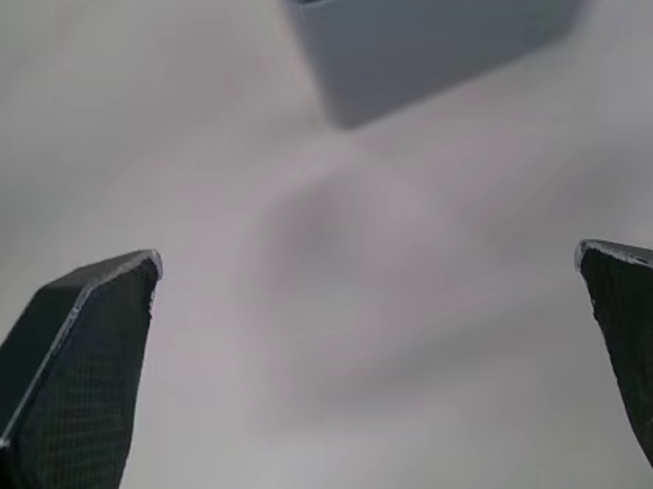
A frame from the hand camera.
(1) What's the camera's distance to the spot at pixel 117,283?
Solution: Looks like 83 millimetres.
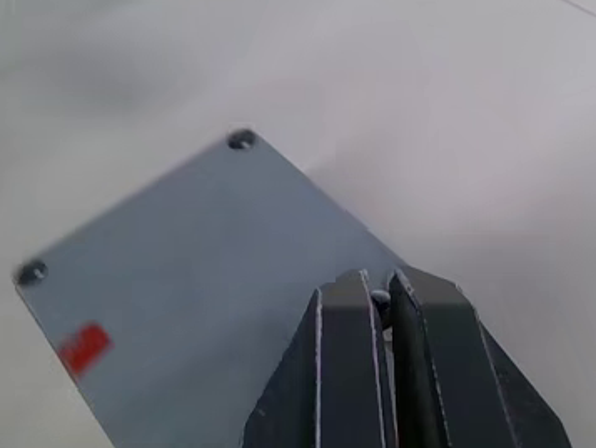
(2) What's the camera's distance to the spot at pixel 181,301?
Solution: Looks like 135 millimetres.
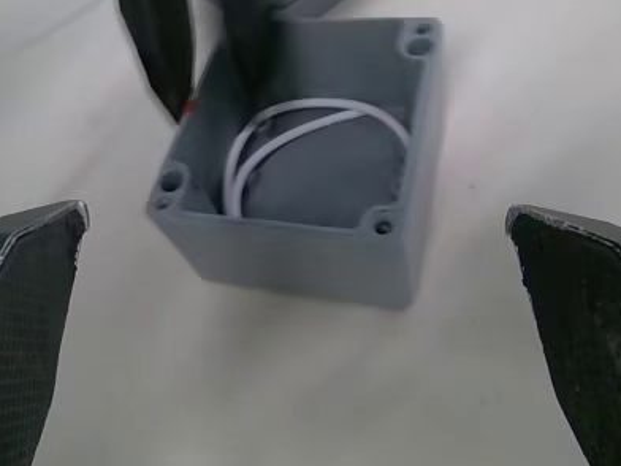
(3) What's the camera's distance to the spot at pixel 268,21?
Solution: Looks like 190 millimetres.
